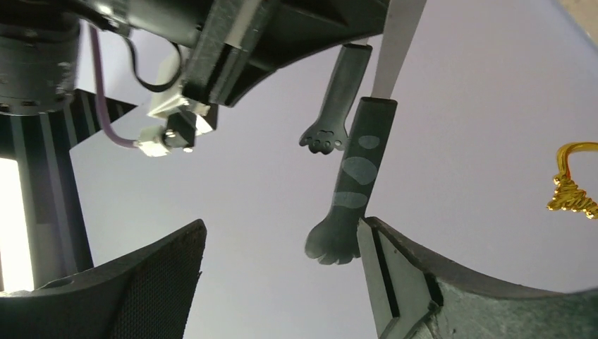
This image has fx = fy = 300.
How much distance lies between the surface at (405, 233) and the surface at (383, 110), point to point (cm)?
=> 52.4 cm.
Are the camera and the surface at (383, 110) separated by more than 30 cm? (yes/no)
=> No.
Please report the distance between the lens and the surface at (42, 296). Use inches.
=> 2.4 in.
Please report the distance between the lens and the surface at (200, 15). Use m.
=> 0.143 m.
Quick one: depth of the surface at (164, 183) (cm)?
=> 84.4 cm.
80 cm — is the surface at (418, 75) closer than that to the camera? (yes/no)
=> Yes.
